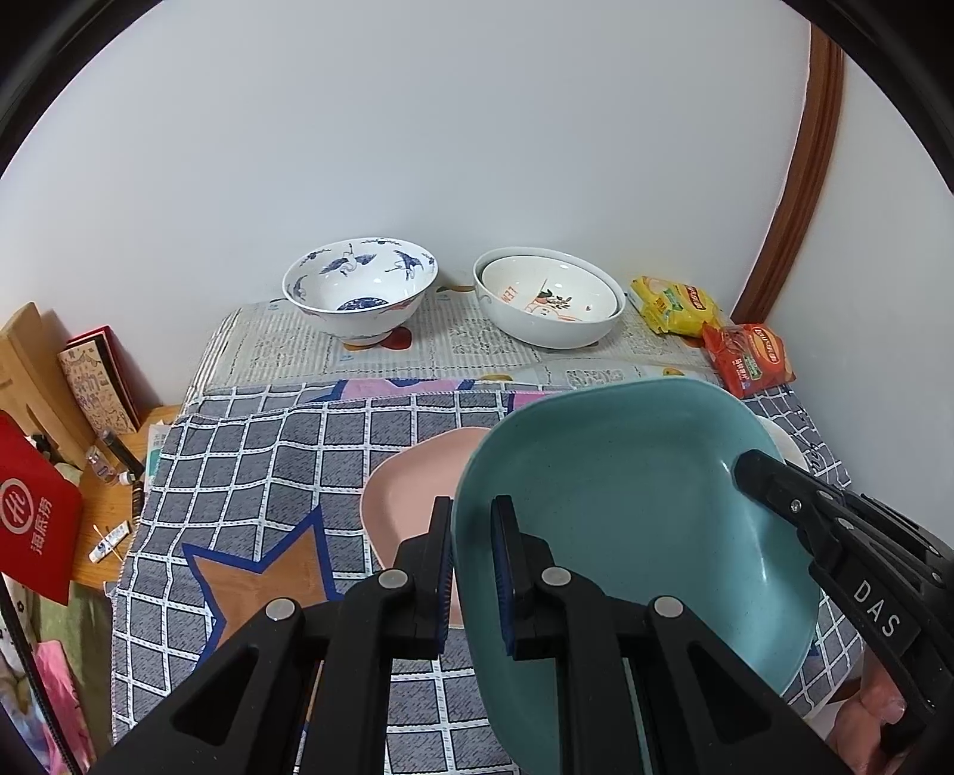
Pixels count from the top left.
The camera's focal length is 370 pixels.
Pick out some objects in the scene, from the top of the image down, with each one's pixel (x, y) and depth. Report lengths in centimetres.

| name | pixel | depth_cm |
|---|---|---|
| white bowl | [542, 286] | 50.3 |
| blue and white bowl | [358, 290] | 45.2 |
| yellow snack bag | [666, 306] | 46.5 |
| white bowl | [551, 332] | 38.6 |
| red snack bag | [749, 359] | 40.5 |
| pink plate | [397, 498] | 27.6 |

